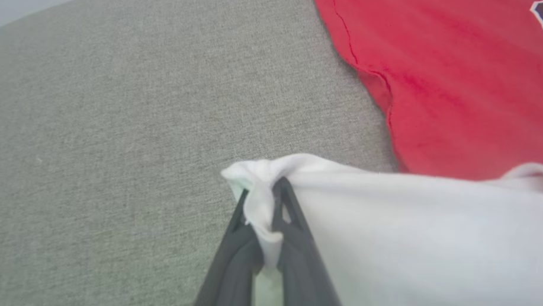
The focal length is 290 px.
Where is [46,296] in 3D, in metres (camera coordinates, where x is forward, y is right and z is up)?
(0.126, -0.100, -0.064)

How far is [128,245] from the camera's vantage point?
0.436 ft

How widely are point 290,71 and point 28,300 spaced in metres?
0.177

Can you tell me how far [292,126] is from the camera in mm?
157

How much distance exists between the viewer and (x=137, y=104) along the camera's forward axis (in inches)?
7.32

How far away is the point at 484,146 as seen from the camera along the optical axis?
5.16 inches

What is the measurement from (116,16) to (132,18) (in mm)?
22

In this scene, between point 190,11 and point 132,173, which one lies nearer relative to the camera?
point 132,173

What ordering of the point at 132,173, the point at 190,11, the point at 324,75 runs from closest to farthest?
the point at 132,173 < the point at 324,75 < the point at 190,11

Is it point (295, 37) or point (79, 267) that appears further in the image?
point (295, 37)

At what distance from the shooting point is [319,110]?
6.34 inches

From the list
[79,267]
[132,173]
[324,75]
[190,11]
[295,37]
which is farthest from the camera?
[190,11]

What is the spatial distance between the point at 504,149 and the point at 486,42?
81 mm

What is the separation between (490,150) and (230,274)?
0.132 metres

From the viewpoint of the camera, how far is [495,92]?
0.148 m

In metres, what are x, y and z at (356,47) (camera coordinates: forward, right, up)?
(0.175, 0.052, 0.064)

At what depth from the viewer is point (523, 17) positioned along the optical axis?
183 millimetres

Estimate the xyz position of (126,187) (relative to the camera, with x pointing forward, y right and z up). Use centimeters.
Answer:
(15.0, -7.4, -1.8)

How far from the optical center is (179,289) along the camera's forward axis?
119 mm

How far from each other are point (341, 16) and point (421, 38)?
0.183ft

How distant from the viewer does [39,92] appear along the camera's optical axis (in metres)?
0.214

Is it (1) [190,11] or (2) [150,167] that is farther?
(1) [190,11]

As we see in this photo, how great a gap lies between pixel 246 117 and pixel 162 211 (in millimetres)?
67
